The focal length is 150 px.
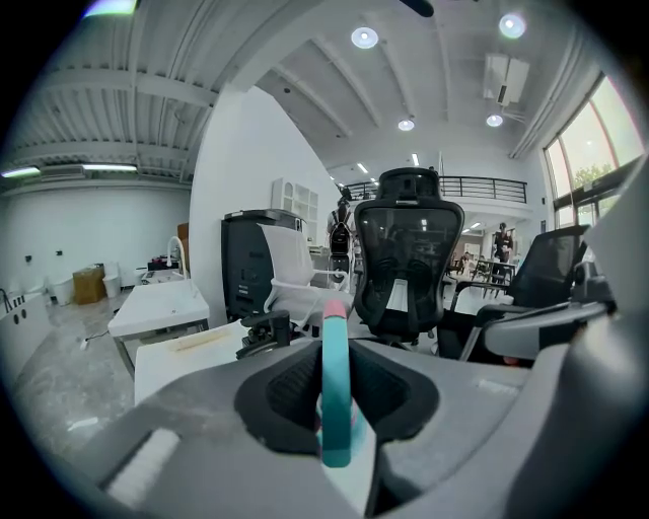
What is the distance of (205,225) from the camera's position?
1086 mm

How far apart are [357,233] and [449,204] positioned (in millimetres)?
461

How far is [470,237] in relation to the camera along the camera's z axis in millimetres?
5108

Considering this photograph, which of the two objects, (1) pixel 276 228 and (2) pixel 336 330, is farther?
(1) pixel 276 228

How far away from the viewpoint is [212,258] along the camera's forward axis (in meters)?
1.148

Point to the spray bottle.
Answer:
(336, 396)

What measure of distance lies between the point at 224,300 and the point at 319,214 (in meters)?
2.609

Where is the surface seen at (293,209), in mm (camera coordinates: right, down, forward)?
(-581, -899, 2504)

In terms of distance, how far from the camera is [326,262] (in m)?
2.303

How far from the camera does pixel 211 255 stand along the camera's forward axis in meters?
1.139

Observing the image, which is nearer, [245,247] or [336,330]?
[336,330]

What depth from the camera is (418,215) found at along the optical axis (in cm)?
60.7

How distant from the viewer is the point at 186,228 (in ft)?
4.813

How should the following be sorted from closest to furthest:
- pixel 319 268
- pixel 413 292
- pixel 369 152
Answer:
pixel 413 292 < pixel 319 268 < pixel 369 152

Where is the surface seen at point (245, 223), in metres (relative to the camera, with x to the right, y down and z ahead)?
(-0.611, -0.287, 1.049)

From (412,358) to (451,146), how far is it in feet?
23.199

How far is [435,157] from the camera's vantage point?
14.648ft

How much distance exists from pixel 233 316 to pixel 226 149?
5.139 ft
